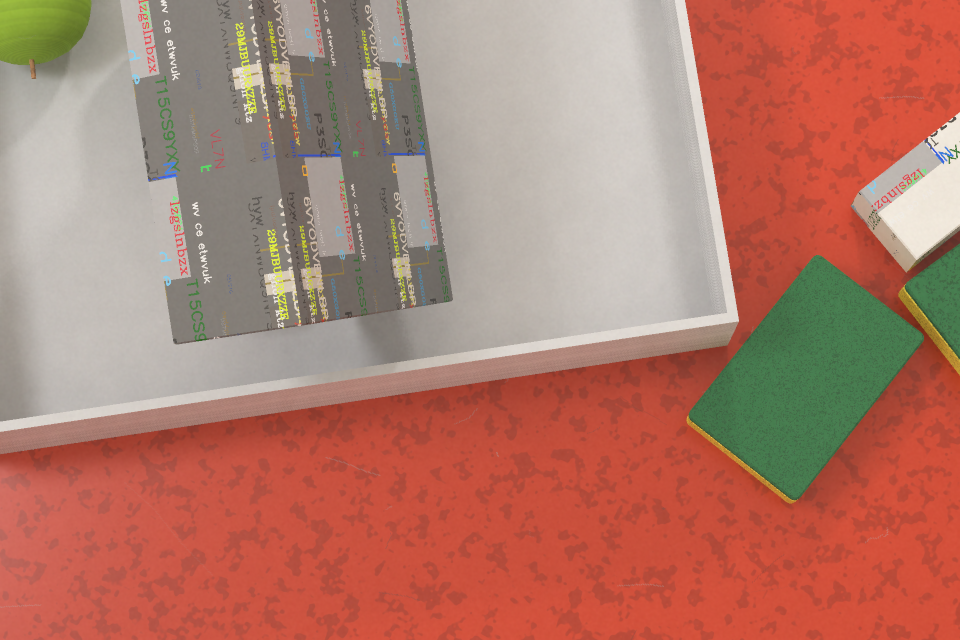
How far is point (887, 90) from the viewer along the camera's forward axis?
118.9 cm

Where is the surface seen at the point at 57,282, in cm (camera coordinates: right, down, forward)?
(-22.4, -2.0, 118.3)

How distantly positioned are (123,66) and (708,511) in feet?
1.286

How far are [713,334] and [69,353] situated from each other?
1.108 feet

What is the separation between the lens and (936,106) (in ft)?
3.892

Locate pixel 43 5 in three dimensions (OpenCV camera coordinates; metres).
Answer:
(-0.224, -0.161, 1.144)

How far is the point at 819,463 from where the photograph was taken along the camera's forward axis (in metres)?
1.131

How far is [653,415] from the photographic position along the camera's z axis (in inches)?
45.80

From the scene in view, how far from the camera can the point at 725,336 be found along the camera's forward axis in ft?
3.729

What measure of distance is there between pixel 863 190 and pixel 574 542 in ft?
0.767

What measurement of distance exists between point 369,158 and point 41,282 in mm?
221

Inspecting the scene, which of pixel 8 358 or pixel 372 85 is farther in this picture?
pixel 8 358

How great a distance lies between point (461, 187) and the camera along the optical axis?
118.4 cm

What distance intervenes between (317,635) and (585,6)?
36.2 cm

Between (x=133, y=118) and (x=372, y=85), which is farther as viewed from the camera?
(x=133, y=118)

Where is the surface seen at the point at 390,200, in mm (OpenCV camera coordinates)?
(-43, -58, 1082)

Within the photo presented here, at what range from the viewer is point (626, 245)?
1176 mm

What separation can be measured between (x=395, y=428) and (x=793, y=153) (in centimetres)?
25.6

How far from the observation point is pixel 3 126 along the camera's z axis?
1.199 meters

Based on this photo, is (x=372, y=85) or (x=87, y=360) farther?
(x=87, y=360)

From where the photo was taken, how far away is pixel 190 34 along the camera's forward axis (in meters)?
0.996
